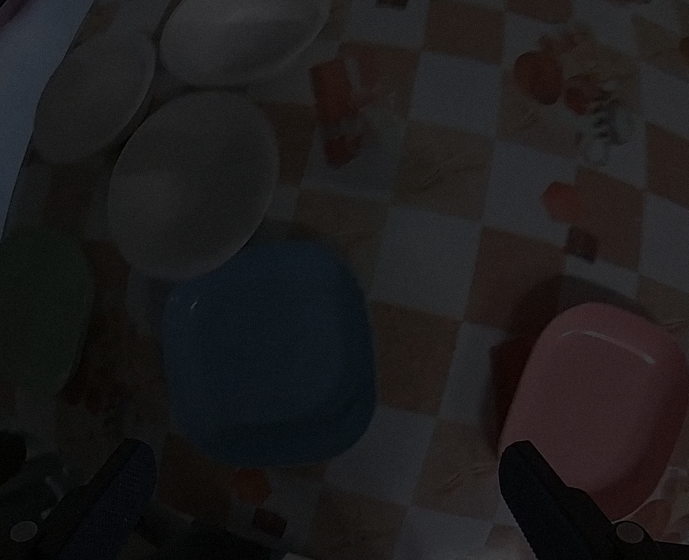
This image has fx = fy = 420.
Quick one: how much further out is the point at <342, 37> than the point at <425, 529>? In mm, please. 43mm.
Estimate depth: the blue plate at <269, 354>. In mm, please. 275mm.
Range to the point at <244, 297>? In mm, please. 280mm.
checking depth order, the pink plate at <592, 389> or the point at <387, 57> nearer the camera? The pink plate at <592, 389>.
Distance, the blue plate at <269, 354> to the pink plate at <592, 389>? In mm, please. 228mm.
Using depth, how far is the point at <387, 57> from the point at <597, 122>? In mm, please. 169mm.
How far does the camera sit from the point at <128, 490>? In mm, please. 80mm.
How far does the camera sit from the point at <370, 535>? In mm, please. 253mm.
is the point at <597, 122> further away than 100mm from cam Yes.
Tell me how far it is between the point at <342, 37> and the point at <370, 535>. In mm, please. 376mm.
